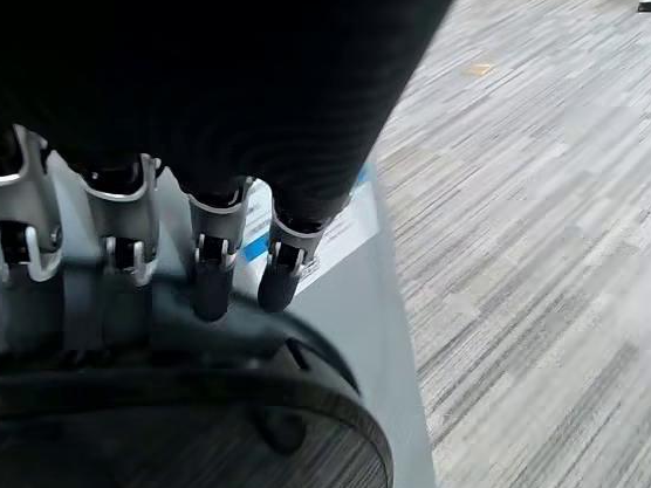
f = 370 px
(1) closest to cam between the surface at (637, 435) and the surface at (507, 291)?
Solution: The surface at (637, 435) is the nearer one.
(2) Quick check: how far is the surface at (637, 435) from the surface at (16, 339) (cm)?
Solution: ~83.6 centimetres
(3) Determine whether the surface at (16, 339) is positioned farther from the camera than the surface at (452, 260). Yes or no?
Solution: No.
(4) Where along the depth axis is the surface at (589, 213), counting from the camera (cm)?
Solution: Approximately 92.6 centimetres.
